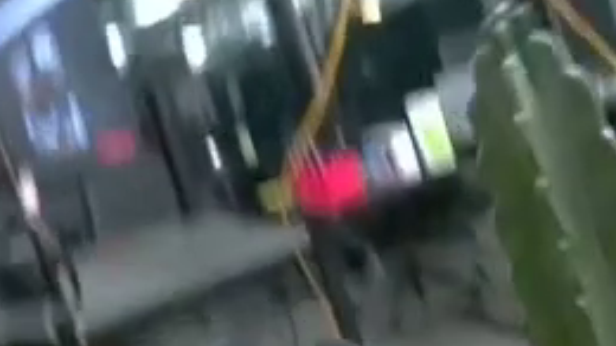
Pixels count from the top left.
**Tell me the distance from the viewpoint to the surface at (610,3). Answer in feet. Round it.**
14 ft.

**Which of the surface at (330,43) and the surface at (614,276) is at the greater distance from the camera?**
The surface at (330,43).

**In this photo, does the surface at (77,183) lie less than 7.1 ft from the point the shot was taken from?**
Yes.

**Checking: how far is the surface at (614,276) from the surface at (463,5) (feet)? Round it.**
12 ft.

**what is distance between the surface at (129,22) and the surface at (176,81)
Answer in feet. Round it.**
1 ft.

